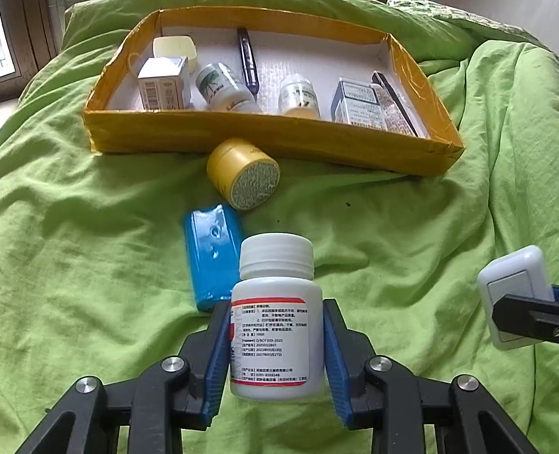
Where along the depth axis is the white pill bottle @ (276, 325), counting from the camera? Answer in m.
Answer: about 0.093m
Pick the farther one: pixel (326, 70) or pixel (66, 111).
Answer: pixel (326, 70)
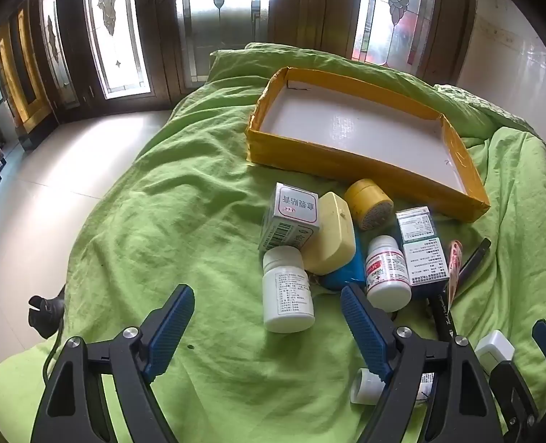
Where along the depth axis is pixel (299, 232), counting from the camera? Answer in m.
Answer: about 0.153m
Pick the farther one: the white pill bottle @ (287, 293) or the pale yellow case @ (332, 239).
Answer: the pale yellow case
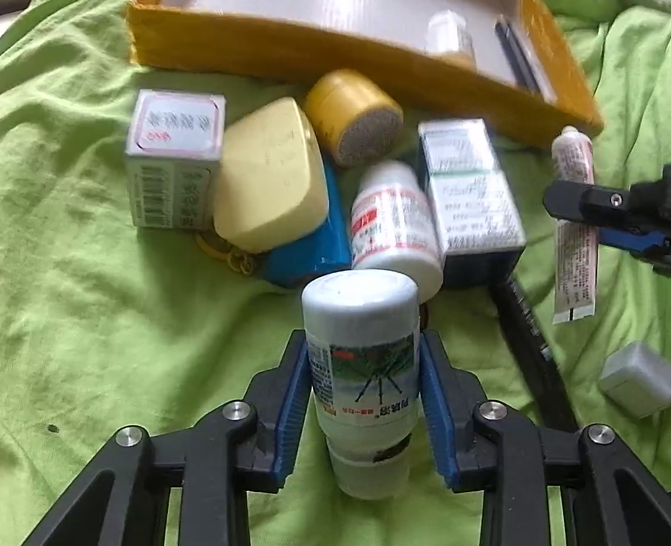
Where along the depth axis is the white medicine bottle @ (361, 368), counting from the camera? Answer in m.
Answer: about 0.093m
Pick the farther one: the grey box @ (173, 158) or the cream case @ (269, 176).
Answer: the cream case
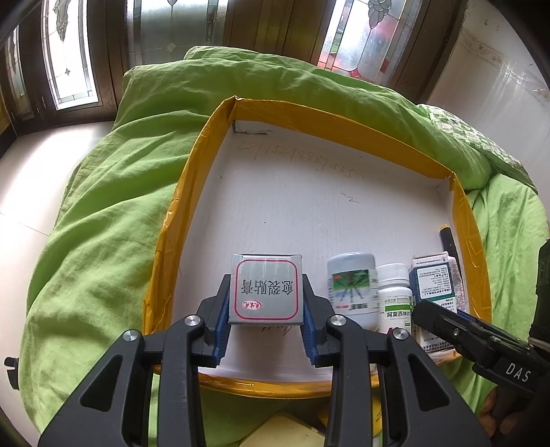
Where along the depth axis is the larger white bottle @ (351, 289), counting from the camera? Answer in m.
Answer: about 0.116m
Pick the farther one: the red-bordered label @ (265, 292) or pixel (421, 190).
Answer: pixel (421, 190)
